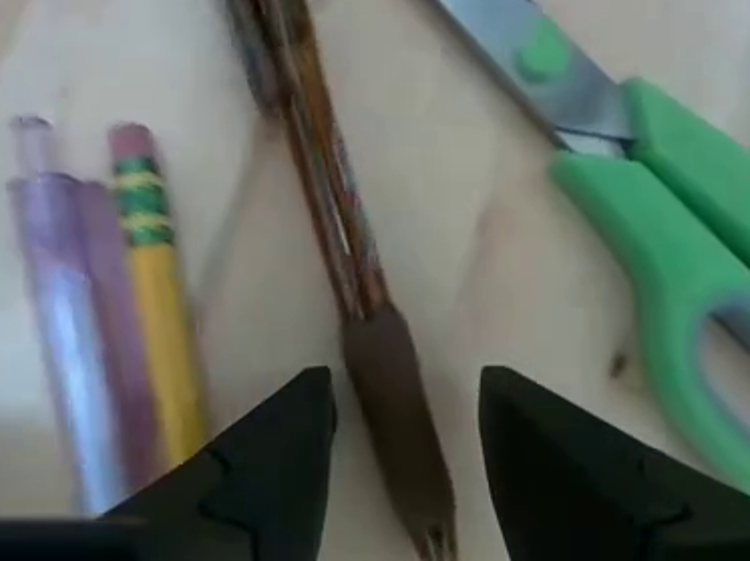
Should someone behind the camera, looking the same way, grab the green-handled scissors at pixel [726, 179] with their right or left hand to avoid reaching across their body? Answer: right
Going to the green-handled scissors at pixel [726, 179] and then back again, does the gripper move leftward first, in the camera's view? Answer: no
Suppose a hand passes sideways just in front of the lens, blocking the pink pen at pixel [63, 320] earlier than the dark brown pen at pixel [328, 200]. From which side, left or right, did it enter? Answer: left
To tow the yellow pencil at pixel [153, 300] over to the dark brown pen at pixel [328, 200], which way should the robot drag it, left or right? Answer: right
